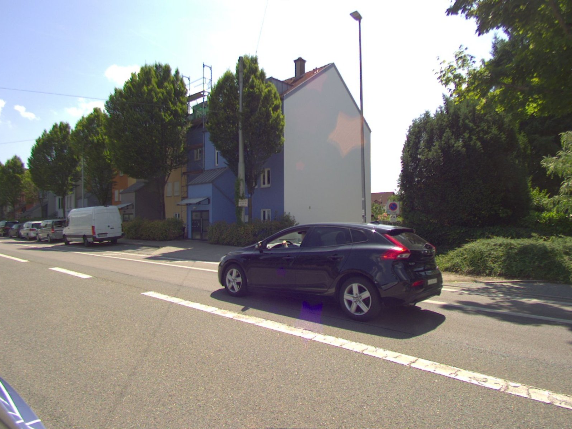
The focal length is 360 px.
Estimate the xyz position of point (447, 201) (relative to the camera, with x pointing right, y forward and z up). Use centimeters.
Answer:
(665, 1472, 51)

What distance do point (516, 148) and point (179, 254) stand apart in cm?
1582

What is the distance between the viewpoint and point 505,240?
14.6m

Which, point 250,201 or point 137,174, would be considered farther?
point 137,174

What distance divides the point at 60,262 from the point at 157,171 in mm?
13979

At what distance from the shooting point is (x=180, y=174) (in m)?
31.3

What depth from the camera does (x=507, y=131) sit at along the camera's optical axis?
14440 millimetres

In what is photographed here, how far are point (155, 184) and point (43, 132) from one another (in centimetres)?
2326

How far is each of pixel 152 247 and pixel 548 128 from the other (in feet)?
86.3

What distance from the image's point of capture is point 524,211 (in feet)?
47.4

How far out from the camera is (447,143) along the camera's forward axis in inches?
551

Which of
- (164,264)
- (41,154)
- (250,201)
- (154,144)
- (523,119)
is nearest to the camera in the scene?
(523,119)

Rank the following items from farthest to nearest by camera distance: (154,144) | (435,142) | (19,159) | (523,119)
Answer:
(19,159)
(154,144)
(435,142)
(523,119)

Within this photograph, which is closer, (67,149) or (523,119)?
(523,119)

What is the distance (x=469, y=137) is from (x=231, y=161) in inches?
524

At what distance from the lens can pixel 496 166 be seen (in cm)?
1389

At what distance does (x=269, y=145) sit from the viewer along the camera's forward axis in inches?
787

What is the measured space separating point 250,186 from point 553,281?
1606 cm

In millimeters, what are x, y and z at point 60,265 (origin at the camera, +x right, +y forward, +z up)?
(-7592, 12054, -1677)

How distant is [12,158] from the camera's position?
54.7 metres

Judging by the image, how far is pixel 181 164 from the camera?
2764 centimetres

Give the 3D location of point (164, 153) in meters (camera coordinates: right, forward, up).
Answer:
(-8.83, 25.86, 4.31)
